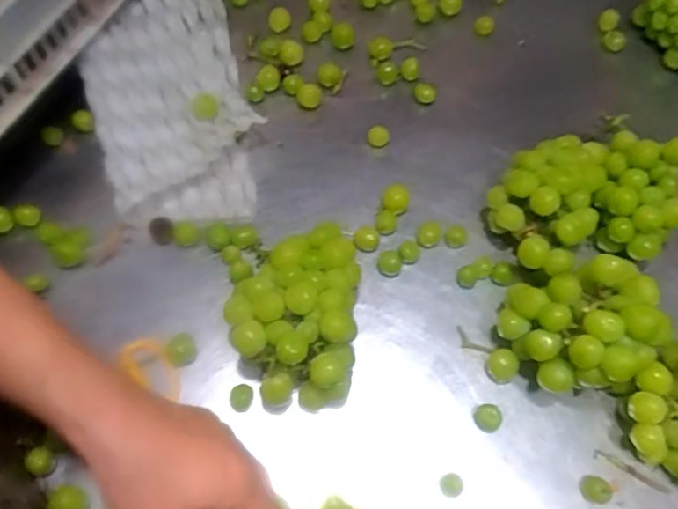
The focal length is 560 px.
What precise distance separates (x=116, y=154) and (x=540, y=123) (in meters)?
0.546

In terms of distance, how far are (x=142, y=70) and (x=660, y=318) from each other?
1.870 ft

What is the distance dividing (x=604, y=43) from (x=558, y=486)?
56.5cm

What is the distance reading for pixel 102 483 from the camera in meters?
0.294

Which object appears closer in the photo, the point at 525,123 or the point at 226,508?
the point at 226,508

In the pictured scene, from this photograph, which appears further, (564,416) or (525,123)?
(525,123)

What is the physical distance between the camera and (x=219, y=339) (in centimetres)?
52.5

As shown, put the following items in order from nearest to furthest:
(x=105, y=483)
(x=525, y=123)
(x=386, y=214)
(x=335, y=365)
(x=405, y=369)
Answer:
(x=105, y=483)
(x=335, y=365)
(x=405, y=369)
(x=386, y=214)
(x=525, y=123)

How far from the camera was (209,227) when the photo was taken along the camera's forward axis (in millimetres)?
566

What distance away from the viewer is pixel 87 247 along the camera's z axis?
56.6 centimetres

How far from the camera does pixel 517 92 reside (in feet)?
2.462

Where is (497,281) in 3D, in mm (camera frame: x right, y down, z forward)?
(159, 27, 556)

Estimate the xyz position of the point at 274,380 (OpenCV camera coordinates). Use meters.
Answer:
(-0.053, 0.104, 0.464)

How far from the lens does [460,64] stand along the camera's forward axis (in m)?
0.724

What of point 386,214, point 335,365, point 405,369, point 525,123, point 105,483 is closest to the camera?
point 105,483

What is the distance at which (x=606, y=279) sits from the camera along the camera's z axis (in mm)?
463

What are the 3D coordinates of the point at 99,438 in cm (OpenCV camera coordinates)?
(-12.2, 9.4, 29.0)

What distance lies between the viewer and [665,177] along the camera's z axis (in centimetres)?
55.4

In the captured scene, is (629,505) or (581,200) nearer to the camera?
(629,505)

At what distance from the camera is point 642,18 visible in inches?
28.37

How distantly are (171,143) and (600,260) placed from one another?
0.433 metres

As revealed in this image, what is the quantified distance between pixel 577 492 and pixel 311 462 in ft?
0.762

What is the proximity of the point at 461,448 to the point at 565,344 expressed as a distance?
133 millimetres
